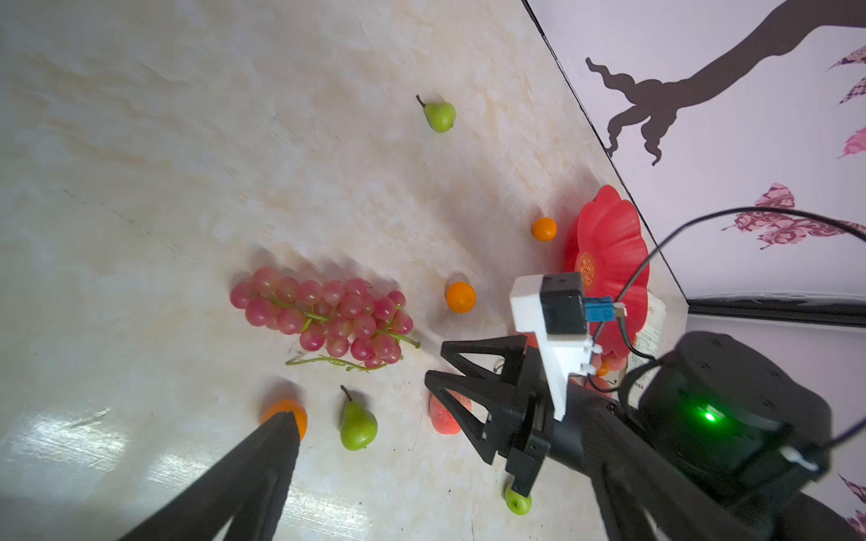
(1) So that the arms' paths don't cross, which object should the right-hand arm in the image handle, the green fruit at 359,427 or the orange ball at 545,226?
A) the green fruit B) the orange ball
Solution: B
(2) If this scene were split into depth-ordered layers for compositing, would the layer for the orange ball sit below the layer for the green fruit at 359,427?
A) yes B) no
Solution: A
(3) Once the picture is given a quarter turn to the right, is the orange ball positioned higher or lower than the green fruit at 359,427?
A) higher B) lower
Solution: B
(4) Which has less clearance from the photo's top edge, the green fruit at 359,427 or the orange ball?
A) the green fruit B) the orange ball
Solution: B
